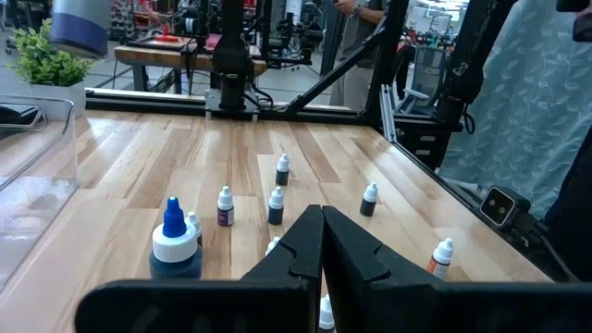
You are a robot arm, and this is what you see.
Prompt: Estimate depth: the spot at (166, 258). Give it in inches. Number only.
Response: 7.5

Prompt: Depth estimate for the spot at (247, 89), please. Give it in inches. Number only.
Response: 30.5

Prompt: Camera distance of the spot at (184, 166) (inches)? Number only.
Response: 18.8

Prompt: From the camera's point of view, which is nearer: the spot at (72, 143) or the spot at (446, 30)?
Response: spot at (72, 143)

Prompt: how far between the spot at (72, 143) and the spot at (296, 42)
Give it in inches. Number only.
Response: 120.0

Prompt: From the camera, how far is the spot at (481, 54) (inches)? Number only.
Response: 29.4

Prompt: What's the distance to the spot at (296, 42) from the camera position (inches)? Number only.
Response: 122.4

